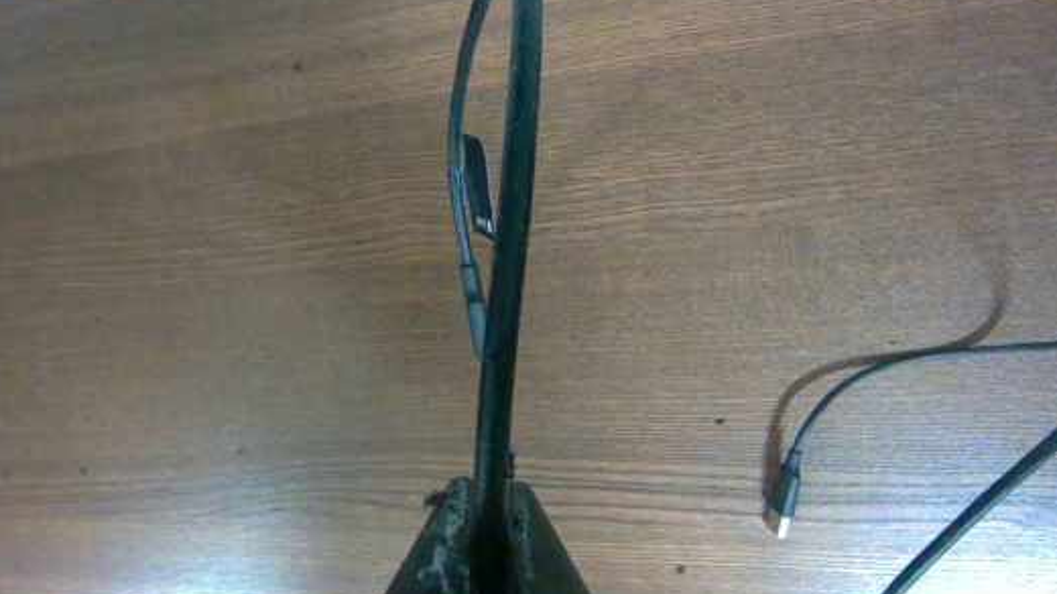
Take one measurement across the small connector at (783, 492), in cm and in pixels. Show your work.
True size ≈ 4.7 cm
Edge pixels: (775, 533), (793, 451)
Size in pixels = √((793 - 775)² + (533 - 451)²) = 84 px
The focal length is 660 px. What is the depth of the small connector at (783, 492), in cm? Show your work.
Depth = focal length × true size / size in pixels = 660 × 4.7 / 84 = 36.9 cm
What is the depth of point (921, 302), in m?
0.35
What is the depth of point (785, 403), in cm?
37.0
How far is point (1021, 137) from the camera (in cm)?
34.3
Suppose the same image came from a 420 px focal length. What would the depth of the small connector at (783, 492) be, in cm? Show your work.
Depth = focal length × true size / size in pixels = 420 × 4.7 / 84 = 23.5 cm
